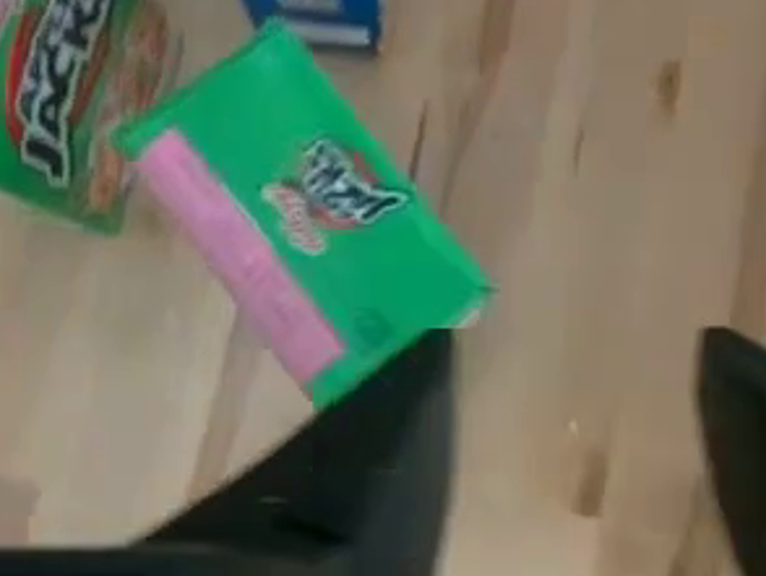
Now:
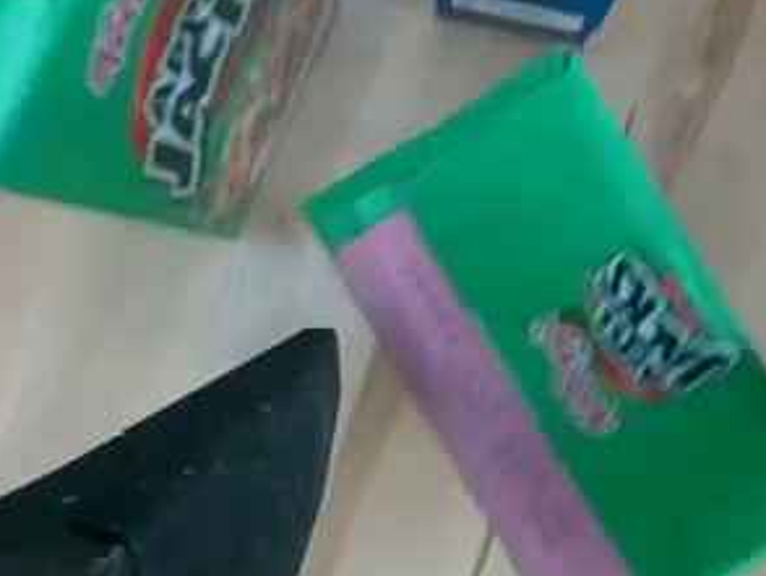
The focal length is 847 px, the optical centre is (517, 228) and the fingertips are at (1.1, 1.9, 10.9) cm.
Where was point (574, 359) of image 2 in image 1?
[294, 208]
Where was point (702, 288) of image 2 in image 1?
[383, 163]
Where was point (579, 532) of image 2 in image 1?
[306, 318]
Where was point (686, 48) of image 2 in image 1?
[462, 51]
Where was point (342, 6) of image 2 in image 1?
[187, 51]
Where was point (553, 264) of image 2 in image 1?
[276, 151]
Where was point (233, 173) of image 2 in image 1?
[102, 176]
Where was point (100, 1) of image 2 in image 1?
out of view
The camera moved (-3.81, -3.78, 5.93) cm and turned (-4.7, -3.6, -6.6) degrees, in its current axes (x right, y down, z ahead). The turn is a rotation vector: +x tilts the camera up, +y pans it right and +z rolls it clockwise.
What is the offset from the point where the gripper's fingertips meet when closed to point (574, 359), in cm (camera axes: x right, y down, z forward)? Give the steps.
Same point in image 1: (294, 208)
Lens distortion: small
With the camera's turn undone = (294, 208) rotated by (4.7, 3.6, 6.6) degrees = (356, 117)
Parallax in y = 117 - 359 = -242 px
Pixels from centre = 117 - 228 = -111 px
Depth = (focal length * move down - pixels from centre * move ahead) / parallax = (847 * (-3.78) - (-111) * 5.93) / (-242) = (-3201.66 - (-658.23)) / (-242) = -2543.43 / (-242) = 10.5 cm
Right of the camera = (x - centre x) * depth / focal length = (574 - 517) * 10.5 / 847 = 0.7 cm
Down from the camera = (y - centre y) * depth / focal length = (359 - 228) * 10.5 / 847 = 1.6 cm
Offset = (right, down, depth) - fingertips = (0.7, 1.6, 10.5) - (1.1, 1.9, 10.9) = (-0.4, -0.3, -0.4) cm
Is that point where the fingertips would close? yes
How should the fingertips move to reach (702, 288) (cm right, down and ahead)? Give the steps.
Same point in image 1: (383, 163)
Lens distortion: small
With the camera's turn undone = (383, 163) rotated by (4.7, 3.6, 6.6) degrees = (448, 81)
Parallax in x = 448 - 702 = -254 px
Pixels from centre = 448 - 517 = -69 px
Depth = (focal length * move right - pixels from centre * move ahead) / parallax = (847 * (-3.81) - (-69) * 5.93) / (-254) = (-3227.07 - (-409.17)) / (-254) = -2817.9 / (-254) = 11.1 cm
Right of the camera = (x - centre x) * depth / focal length = (702 - 517) * 11.1 / 847 = 2.4 cm
Down from the camera = (y - centre y) * depth / focal length = (288 - 228) * 11.1 / 847 = 0.8 cm
Offset = (right, down, depth) - fingertips = (2.4, 0.8, 11.1) - (1.1, 1.9, 10.9) = (1.3, -1.1, 0.2) cm
Is that point where the fingertips would close? maybe
